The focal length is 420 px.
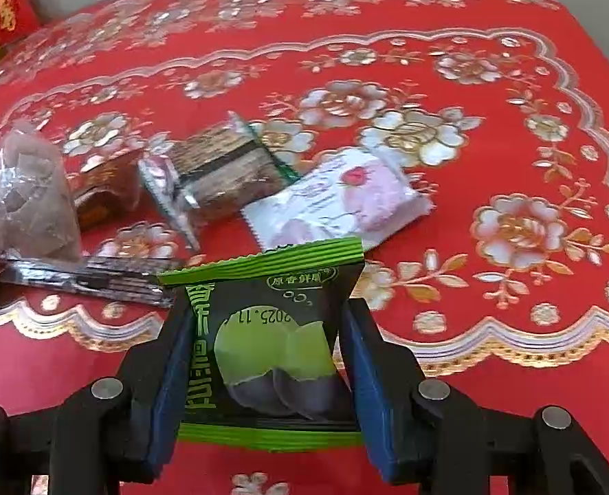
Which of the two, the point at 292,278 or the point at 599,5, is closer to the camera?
the point at 292,278

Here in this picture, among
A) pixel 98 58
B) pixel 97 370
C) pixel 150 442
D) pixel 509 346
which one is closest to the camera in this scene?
pixel 150 442

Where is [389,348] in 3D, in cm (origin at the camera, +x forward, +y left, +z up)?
(9.4, -1.9, -2.3)

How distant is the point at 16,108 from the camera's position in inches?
15.17

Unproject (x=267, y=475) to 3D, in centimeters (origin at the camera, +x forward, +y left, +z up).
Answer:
(14.2, 1.2, -8.6)

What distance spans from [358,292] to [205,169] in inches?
3.90

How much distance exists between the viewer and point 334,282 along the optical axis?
0.115m

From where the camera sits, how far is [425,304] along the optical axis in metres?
0.173

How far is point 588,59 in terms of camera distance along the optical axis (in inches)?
9.94

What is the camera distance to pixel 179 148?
21.8 cm

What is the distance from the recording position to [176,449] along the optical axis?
0.152 meters

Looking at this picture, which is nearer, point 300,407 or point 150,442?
point 150,442

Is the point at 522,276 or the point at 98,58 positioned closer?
the point at 522,276

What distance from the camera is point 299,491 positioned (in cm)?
13.7

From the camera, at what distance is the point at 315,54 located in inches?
12.26

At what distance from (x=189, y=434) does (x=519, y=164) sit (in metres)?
0.203

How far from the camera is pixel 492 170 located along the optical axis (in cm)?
20.8

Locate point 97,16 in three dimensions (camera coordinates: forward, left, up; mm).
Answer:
(529, 318, 355)

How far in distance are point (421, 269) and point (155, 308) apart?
126 millimetres

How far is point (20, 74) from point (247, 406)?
0.591 metres

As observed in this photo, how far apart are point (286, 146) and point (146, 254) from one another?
10.3 cm

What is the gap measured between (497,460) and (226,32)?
41.2 centimetres

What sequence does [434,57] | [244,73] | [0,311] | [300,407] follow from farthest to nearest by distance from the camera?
[244,73]
[434,57]
[0,311]
[300,407]
